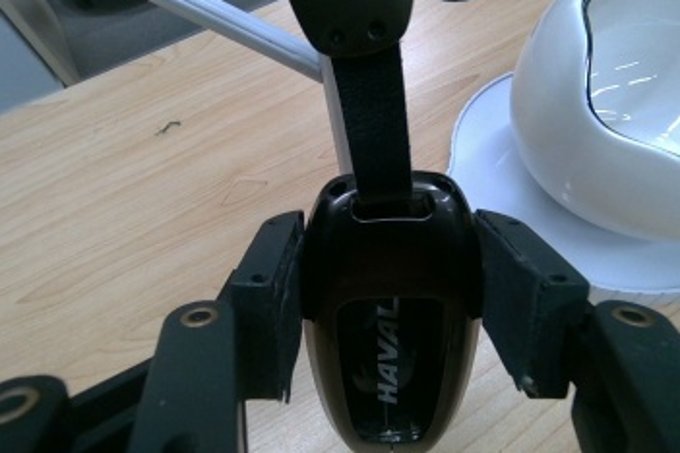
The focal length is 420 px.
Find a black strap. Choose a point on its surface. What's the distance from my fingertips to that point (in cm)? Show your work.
Where the fingertips would meet: pixel (382, 248), depth ≈ 11.4 cm
Black strap: pixel (369, 74), depth ≈ 7.6 cm
Ahead = object depth − fingertip depth = 7.6 − 11.4 = -3.8 cm
Right of the fingertips ≈ -0.6 cm
Down from the fingertips ≈ -3.4 cm
Distance = √(ahead² + right² + down²) = √((-3.8)² + (-0.6)² + (-3.4)²) = 5.1 cm
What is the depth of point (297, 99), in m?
0.307
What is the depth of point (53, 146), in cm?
30.5
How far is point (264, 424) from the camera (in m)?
0.192
